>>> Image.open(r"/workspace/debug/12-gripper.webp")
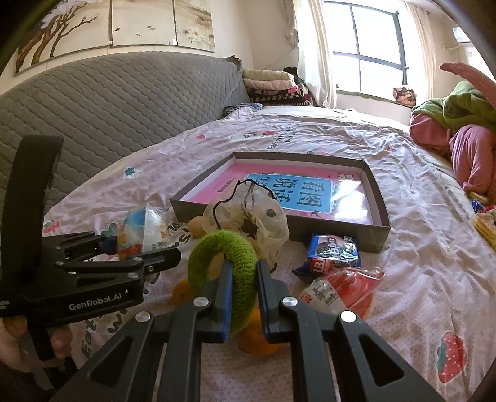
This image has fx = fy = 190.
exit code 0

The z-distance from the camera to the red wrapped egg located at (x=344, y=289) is 10.1 centimeters.
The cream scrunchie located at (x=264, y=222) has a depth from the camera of 17.5 centimeters.
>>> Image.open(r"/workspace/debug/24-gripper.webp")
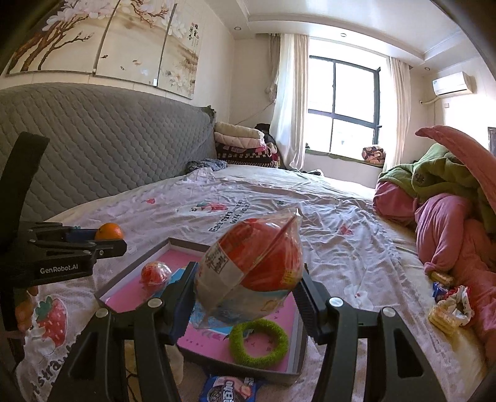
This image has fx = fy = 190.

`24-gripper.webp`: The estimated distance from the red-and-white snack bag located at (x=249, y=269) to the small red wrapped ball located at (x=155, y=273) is 23.6 centimeters.
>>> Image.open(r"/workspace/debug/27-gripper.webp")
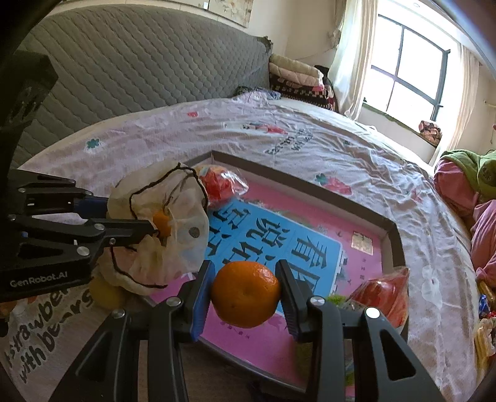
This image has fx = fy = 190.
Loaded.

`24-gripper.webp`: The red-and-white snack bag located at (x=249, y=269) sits 7.4 centimeters from the camera.
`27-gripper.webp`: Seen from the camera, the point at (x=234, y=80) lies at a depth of 100.9 centimeters.
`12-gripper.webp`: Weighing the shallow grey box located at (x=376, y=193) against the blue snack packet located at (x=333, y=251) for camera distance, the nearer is the blue snack packet.
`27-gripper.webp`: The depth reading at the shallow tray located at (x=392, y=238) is 19.2 centimeters.
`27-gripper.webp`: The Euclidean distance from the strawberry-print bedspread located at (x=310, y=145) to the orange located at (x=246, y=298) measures 44.6 centimeters.
